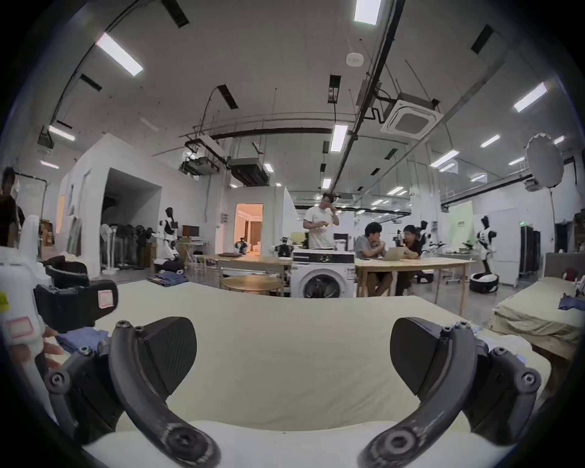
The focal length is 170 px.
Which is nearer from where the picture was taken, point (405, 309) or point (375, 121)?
point (405, 309)

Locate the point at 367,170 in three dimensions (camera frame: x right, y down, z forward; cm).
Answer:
(437.0, -367.9, 899.6)

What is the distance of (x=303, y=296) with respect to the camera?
156.4cm

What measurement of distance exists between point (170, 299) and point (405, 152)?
29.874 feet

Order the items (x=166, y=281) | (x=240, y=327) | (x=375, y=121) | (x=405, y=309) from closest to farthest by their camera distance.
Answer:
(x=240, y=327) < (x=405, y=309) < (x=166, y=281) < (x=375, y=121)

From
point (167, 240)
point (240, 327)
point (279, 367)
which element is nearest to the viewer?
point (279, 367)

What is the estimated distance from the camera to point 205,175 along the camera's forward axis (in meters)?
6.140

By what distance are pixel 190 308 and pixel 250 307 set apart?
0.321 m

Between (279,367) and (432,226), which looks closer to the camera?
(279,367)

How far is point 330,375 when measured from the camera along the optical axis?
360mm

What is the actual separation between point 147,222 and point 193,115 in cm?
420.1

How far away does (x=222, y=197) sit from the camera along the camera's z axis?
20.883ft

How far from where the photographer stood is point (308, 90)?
3.975 metres

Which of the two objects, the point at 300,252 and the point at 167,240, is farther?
the point at 167,240

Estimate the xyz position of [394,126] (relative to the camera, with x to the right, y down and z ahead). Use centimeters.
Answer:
(206.1, -217.7, 267.5)

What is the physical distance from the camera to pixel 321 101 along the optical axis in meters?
4.437

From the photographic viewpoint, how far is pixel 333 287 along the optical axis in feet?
5.140

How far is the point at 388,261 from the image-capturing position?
183.4cm

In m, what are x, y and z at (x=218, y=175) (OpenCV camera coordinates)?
(-2.912, -2.298, 6.180)

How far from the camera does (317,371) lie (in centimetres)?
38.1

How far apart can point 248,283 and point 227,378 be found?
1.657 metres

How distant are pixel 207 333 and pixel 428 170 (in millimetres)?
8214

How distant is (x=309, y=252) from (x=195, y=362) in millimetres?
1337
